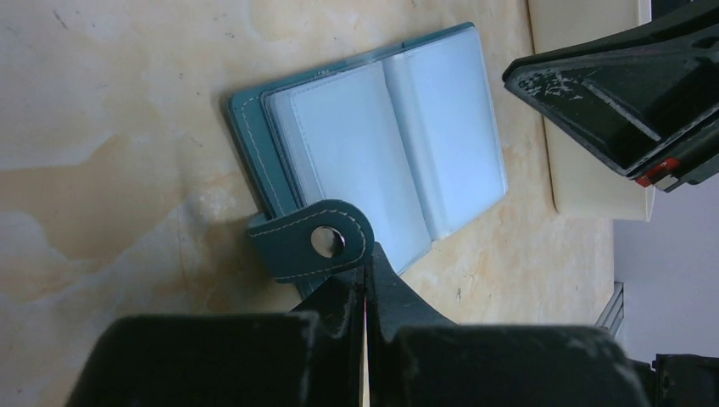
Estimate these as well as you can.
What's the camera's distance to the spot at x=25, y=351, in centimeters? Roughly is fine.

8 centimeters

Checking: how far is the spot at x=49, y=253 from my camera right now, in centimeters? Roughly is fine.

9 centimeters

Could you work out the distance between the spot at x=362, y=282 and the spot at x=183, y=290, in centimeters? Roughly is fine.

5 centimeters

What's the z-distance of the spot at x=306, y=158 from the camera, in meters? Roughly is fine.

0.13 meters

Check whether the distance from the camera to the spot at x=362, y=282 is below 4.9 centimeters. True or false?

false

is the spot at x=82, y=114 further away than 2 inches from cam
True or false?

true

